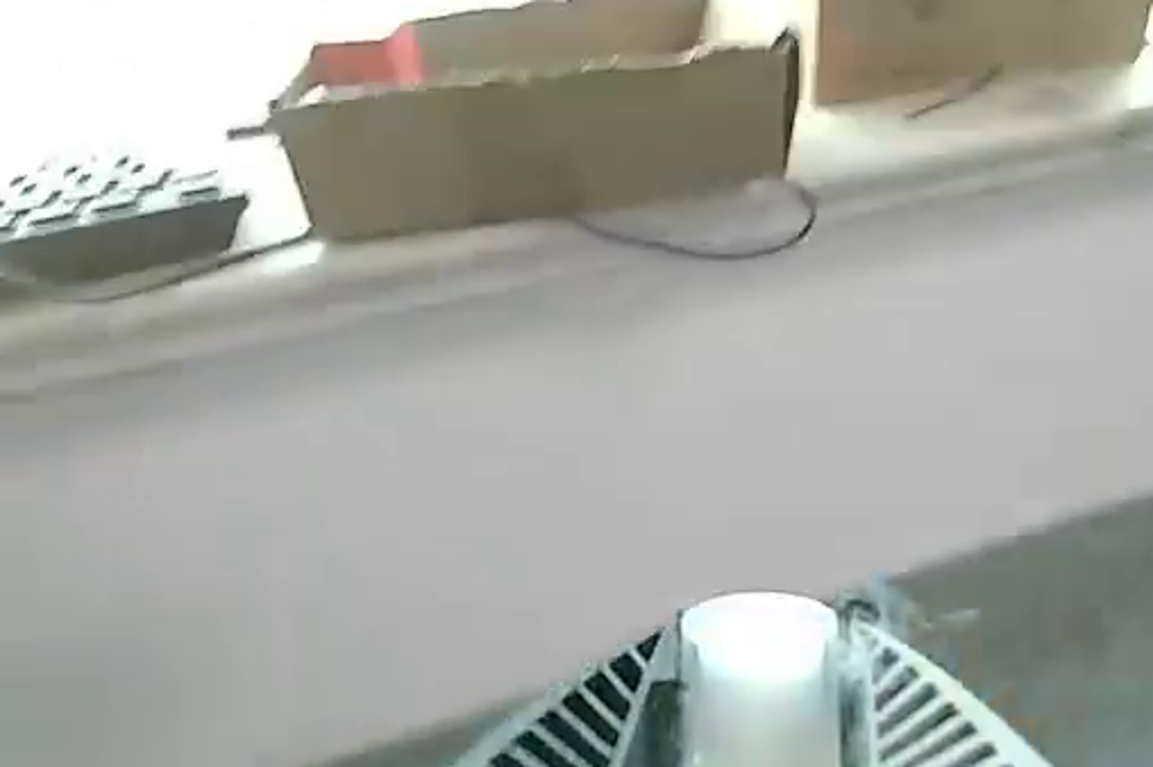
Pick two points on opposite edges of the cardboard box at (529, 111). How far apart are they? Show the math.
True size ≈ 18.4 cm
Edge pixels: (286, 151), (795, 68)
Apparent size = √((795 − 286)² + (151 − 68)²) = 516 px
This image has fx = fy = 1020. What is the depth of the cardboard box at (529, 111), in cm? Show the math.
Distance from the camera = focal length × true size / apparent size = 1020 × 18.4 / 516 = 36.4 cm
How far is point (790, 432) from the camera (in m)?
0.55
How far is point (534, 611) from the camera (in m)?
0.54
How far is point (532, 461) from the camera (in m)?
0.49
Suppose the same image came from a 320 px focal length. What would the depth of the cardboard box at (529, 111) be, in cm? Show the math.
Distance from the camera = focal length × true size / apparent size = 320 × 18.4 / 516 = 11.4 cm
